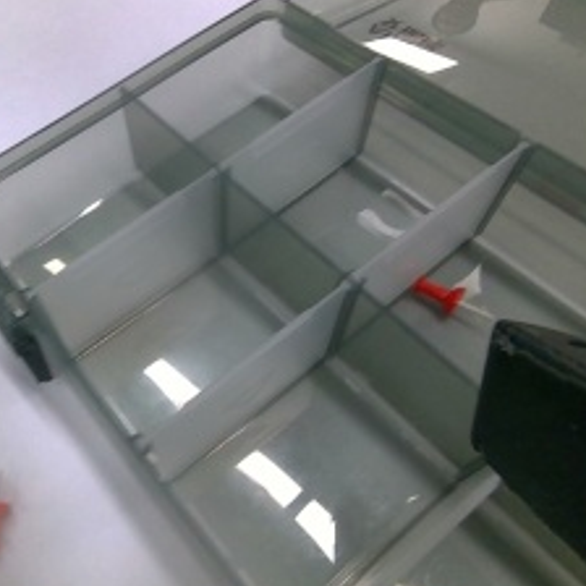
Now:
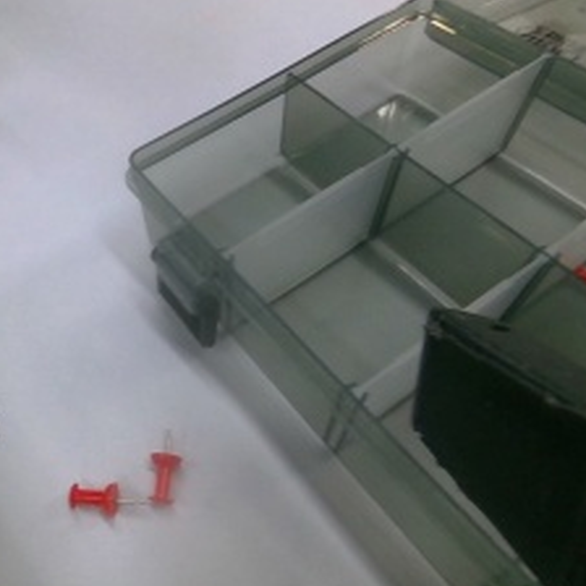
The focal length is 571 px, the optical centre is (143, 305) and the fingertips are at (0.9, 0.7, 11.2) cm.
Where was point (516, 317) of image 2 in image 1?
[347, 339]
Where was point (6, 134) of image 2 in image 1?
out of view
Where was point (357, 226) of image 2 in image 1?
[199, 244]
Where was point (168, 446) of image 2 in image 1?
out of view
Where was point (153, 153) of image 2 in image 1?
out of view
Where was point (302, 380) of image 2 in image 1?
[107, 425]
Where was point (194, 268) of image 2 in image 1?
[5, 307]
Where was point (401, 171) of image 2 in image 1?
[227, 189]
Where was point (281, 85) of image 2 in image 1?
[115, 100]
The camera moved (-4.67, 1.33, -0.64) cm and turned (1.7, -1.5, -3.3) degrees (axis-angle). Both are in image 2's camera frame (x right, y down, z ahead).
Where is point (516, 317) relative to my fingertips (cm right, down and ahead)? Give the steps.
Match in image 1: (347, 339)
Lens distortion: small
Corrected for the turn = (347, 339) rotated by (-1.7, 1.5, 3.3) degrees = (362, 369)
Shift in x = 362 - 516 = -154 px
Pixels from centre = 362 - 143 = 219 px
Depth = (focal length * move right - pixels from centre * move ahead) / shift = (571 * (-4.67) - 219 * (-0.64)) / (-154) = (-2666.57 - (-140.16)) / (-154) = -2526.41 / (-154) = 16.4 cm
Right of the camera = (x - centre x) * depth / focal length = (516 - 143) * 16.4 / 571 = 10.7 cm
Down from the camera = (y - centre y) * depth / focal length = (317 - 305) * 16.4 / 571 = 0.3 cm
From the fingertips = (right, down, depth) - fingertips = (10.7, 0.3, 16.4) - (0.9, 0.7, 11.2) = (9.8, -0.4, 5.2) cm
Between the fingers? no
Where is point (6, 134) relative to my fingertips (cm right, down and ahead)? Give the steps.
Match in image 1: out of view, so can't triangulate
Depth ~ 25.1 cm
Right of the camera = (x - centre x) * depth / focal length = (6 - 143) * 25.1 / 571 = -6.0 cm
Down from the camera = (y - centre y) * depth / focal length = (134 - 305) * 25.1 / 571 = -7.5 cm
From the fingertips = (right, down, depth) - fingertips = (-6.0, -7.5, 25.1) - (0.9, 0.7, 11.2) = (-6.9, -8.2, 13.9) cm
Between the fingers? no
